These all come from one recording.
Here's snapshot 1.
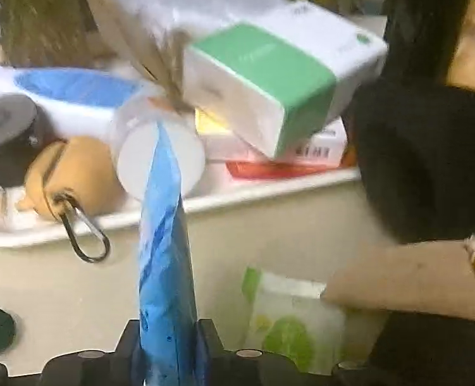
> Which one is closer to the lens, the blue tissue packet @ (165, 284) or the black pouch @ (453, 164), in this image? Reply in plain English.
The blue tissue packet is in front.
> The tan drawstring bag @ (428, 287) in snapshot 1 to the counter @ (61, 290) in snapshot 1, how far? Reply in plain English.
Just about 19.6 cm.
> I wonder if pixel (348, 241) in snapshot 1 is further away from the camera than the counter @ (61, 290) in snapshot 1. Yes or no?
Yes
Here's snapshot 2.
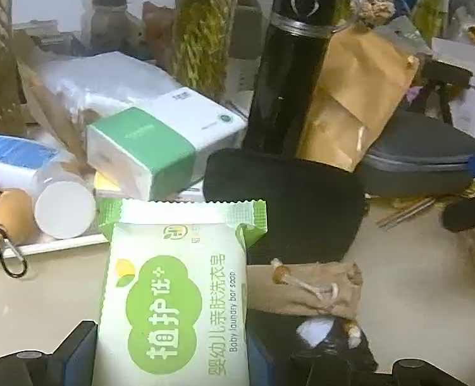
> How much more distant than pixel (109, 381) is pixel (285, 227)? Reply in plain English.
Pixel (285, 227) is farther by 25.2 cm.
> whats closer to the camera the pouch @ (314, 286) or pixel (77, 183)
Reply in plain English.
The nearer one is the pouch @ (314, 286).
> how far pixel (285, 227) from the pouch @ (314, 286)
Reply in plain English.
They're about 6.9 cm apart.
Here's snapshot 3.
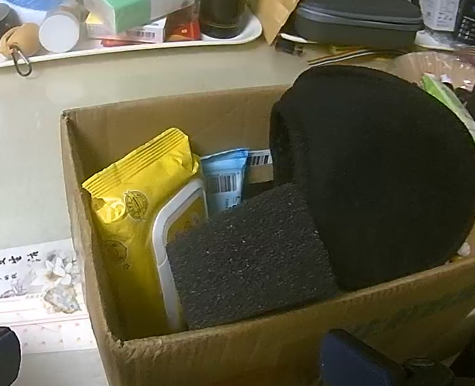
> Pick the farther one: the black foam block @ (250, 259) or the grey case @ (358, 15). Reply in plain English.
That would be the grey case.
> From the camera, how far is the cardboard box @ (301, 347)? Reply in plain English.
It's about 22.1 cm away.
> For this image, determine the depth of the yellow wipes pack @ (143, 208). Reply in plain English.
Maybe 24.4 cm.
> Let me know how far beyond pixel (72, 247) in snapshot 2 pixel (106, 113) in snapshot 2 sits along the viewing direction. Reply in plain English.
Just about 10.9 cm.
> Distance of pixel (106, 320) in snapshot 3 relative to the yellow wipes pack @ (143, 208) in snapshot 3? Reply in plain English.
It's about 7.4 cm.
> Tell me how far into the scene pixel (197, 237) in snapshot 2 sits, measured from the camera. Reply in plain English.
It's about 14.7 cm away.
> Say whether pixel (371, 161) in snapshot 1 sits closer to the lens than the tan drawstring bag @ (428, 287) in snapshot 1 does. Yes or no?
No
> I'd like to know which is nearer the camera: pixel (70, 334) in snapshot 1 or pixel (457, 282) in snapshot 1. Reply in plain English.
The nearer one is pixel (457, 282) in snapshot 1.
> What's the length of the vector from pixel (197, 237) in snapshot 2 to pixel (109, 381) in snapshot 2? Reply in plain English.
Looks like 5.3 cm.
